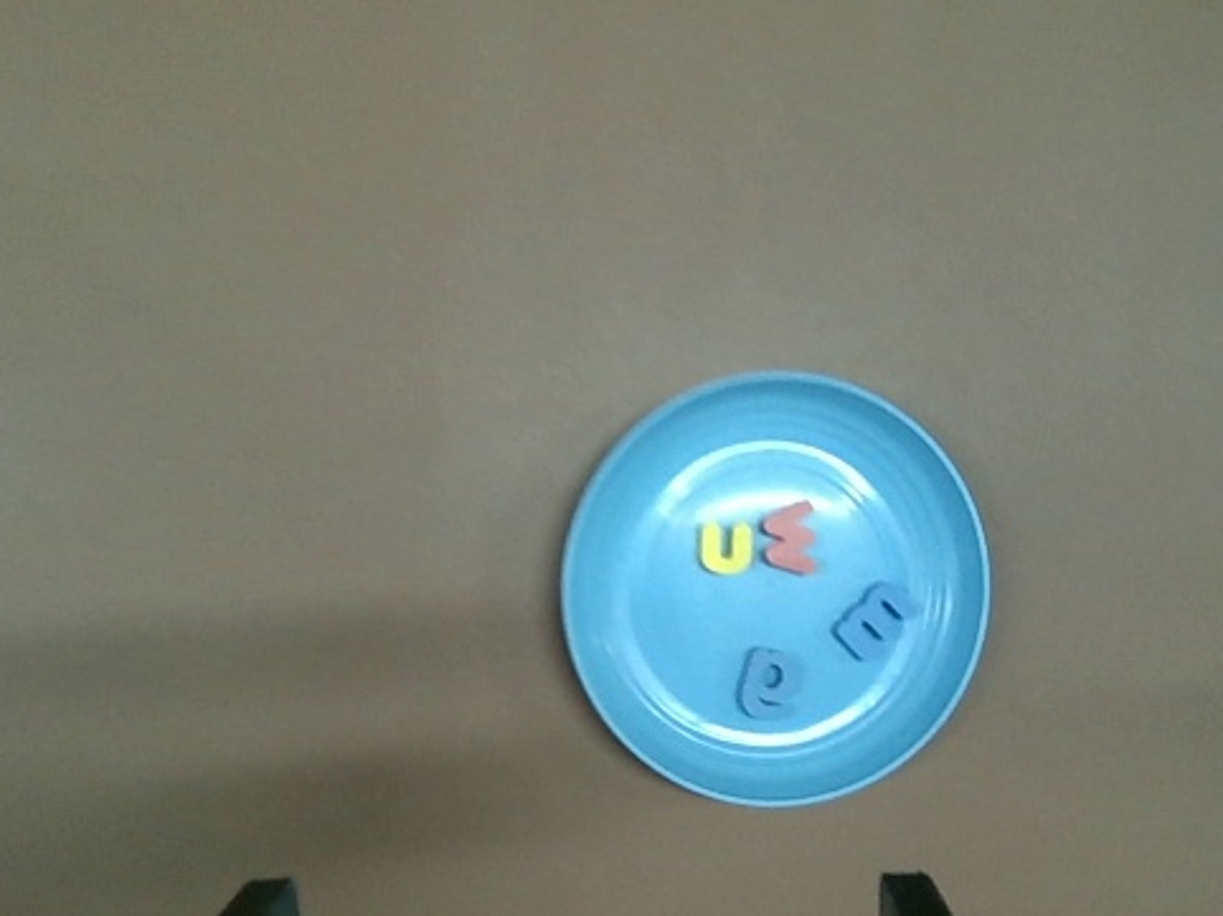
The true width of the blue plate is 19.6 cm.
The depth of the blue plate is 46.1 cm.
